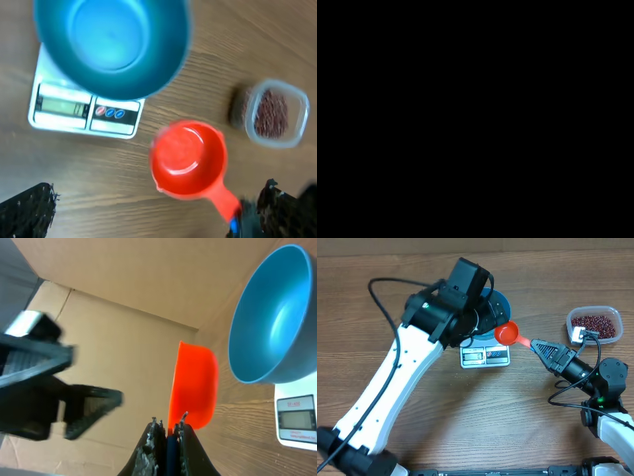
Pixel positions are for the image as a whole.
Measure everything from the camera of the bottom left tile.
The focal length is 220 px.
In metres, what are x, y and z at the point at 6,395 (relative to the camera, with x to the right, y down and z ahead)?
(-0.109, 0.028, 0.163)

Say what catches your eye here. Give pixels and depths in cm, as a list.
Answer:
- orange-red scoop (194,386): 13.3 cm

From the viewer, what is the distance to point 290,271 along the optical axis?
258 millimetres

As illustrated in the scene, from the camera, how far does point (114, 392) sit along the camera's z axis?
265 millimetres

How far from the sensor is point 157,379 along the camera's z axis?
3.279 feet

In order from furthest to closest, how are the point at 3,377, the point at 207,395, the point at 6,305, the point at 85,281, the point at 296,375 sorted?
the point at 6,305 > the point at 85,281 > the point at 296,375 > the point at 3,377 > the point at 207,395

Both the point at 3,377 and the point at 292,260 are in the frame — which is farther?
the point at 292,260

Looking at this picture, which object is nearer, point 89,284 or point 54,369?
point 54,369

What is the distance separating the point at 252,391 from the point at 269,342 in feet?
0.449

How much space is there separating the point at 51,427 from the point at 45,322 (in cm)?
12.1

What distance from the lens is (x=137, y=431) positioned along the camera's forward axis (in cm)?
95.9

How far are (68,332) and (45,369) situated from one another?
0.861 meters

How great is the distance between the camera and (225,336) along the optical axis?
2.096 feet

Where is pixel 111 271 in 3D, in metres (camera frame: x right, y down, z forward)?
(-0.161, -0.295, 0.751)

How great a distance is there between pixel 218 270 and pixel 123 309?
1.678 feet

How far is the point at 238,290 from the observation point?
62.6 centimetres

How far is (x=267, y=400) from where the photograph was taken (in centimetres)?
36.2

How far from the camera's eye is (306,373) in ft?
0.718
